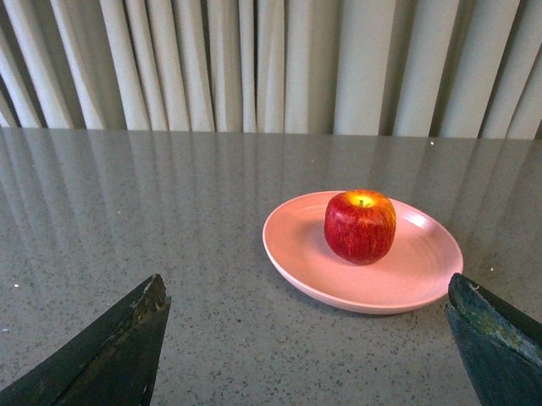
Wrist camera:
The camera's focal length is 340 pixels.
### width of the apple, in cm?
6.6 cm

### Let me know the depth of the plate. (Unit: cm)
36.1 cm

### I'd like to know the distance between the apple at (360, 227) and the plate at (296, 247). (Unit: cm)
8.3 cm

